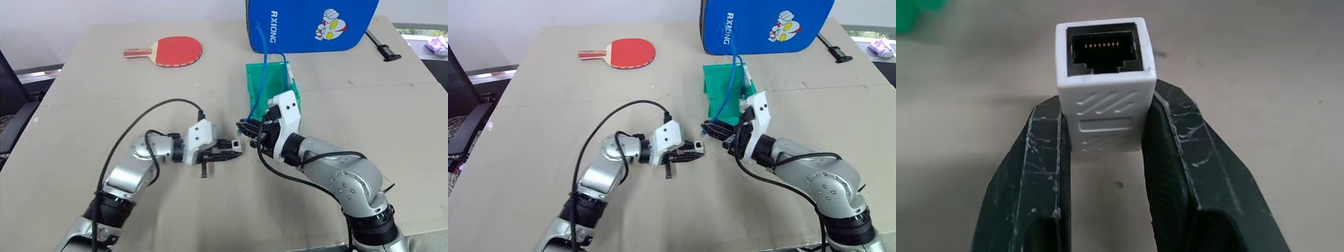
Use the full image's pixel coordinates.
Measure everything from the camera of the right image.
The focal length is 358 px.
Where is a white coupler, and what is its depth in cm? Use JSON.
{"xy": [1104, 78], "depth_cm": 7.6}
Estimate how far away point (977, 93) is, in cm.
12.1
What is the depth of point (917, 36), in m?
0.14
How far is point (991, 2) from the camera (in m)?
0.15
